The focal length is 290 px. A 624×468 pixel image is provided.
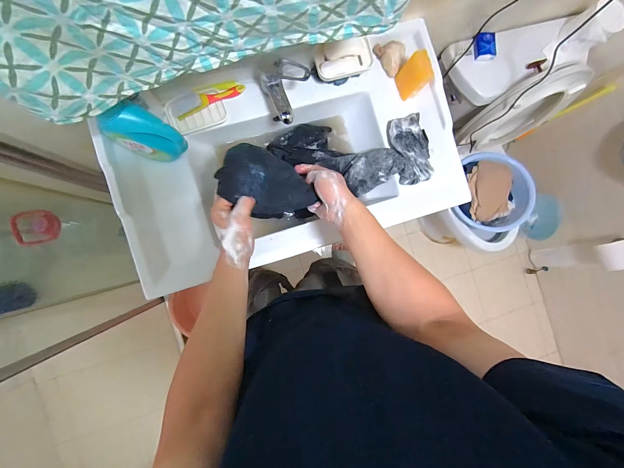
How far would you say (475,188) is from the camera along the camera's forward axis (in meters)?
1.190

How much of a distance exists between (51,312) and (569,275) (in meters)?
2.571

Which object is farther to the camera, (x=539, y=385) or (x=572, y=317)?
(x=572, y=317)

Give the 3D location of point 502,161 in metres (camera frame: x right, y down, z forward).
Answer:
(0.769, -0.291, 1.154)

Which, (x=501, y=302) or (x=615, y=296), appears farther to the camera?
(x=501, y=302)

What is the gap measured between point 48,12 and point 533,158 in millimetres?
1732

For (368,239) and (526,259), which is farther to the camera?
(526,259)

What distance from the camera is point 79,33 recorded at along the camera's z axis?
11.68 inches

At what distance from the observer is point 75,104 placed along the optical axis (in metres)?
0.364

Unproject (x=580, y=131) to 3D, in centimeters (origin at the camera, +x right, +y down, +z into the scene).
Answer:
(109.0, -41.5, 116.2)

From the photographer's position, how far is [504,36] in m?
0.828

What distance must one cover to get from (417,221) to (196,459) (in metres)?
1.429

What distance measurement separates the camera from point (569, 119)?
3.879 feet

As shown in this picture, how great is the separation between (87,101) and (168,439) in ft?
1.395

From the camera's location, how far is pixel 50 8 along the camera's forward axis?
26.4 centimetres

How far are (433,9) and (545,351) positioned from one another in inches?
77.53

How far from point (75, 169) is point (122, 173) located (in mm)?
439

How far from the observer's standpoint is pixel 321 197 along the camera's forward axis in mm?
519

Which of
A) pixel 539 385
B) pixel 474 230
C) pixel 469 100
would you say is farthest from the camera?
pixel 474 230

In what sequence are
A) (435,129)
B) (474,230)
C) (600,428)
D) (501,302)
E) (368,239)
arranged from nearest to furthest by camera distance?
(600,428) < (368,239) < (435,129) < (474,230) < (501,302)

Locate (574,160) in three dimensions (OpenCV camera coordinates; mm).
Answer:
(1129, -314, 1231)

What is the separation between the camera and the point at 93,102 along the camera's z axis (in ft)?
1.237

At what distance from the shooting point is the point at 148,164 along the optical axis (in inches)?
25.78
